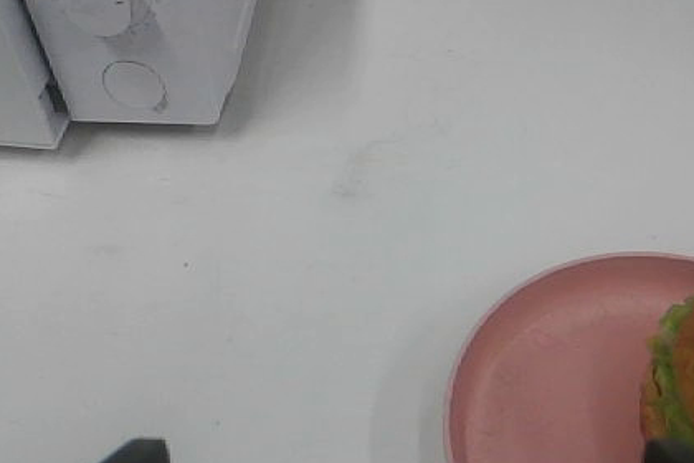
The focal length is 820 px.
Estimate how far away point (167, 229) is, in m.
0.479
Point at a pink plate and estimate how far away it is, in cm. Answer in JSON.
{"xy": [546, 440], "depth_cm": 37.9}
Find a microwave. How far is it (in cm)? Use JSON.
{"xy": [28, 23], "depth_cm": 47.1}
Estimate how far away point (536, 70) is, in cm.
57.4
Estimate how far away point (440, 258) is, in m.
0.462
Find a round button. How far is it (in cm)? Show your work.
Position in the image: (134, 85)
Edge pixels: (104, 85), (162, 85)
Apparent size = 162 - 104 = 58 px
Physical size ≈ 3.4 cm
Distance = focal length × physical size / apparent size = 820 × 3.4 / 58 = 48.1 cm
